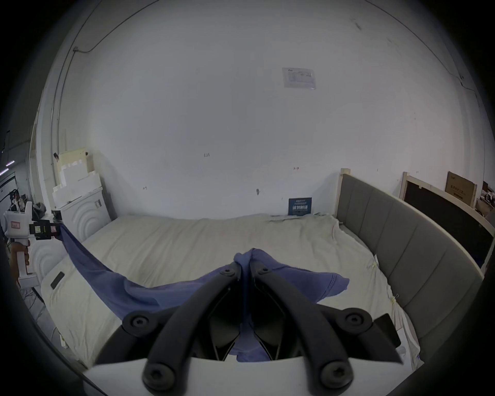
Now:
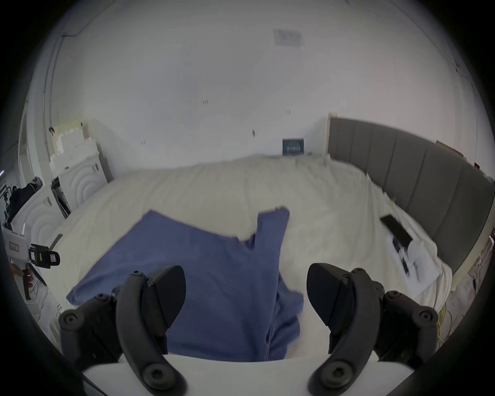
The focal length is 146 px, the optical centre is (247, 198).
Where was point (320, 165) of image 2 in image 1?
[326, 239]
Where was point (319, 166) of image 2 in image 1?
[325, 240]
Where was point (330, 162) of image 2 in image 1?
[338, 233]
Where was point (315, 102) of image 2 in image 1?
[327, 155]
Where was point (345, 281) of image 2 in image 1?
on the gripper
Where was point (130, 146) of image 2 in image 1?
[132, 188]
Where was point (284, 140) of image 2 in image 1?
[290, 199]
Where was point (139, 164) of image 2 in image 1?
[141, 207]
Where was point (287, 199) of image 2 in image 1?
hidden
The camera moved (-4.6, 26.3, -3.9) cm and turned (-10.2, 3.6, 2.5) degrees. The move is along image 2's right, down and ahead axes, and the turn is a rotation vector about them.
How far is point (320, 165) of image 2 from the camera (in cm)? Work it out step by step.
In image 1: (326, 239)
Lens distortion: too large to triangulate
Depth by eye ≈ 78.1 cm
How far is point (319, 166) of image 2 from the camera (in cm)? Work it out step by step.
In image 1: (325, 240)
Lens distortion: too large to triangulate
Depth by eye ≈ 77.6 cm
